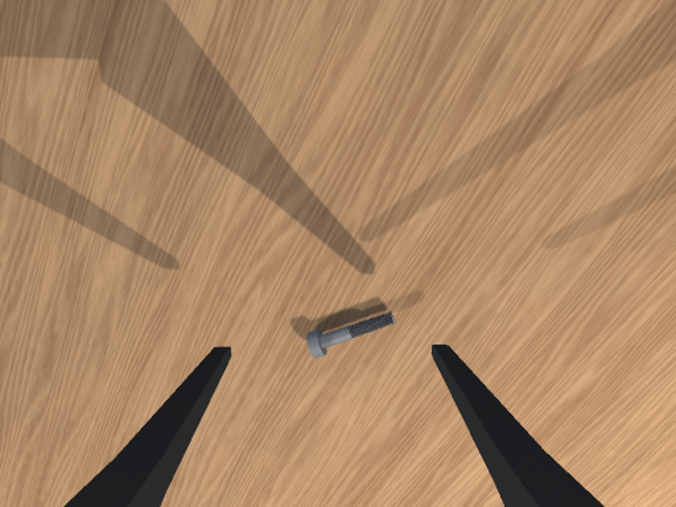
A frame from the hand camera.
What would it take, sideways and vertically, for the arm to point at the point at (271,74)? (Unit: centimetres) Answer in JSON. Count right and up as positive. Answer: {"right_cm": -2.8, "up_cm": 12.3}
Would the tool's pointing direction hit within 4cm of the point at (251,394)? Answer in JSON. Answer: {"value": false}
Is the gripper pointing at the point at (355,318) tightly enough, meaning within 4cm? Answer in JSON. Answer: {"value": true}
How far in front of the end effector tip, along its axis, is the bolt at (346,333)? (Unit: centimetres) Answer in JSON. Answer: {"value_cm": 2.9}
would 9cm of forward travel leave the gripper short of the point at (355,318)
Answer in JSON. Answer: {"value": false}
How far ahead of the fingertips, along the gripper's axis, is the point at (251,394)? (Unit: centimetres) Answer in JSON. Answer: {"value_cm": 4.5}
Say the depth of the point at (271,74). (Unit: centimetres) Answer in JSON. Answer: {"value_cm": 15.0}
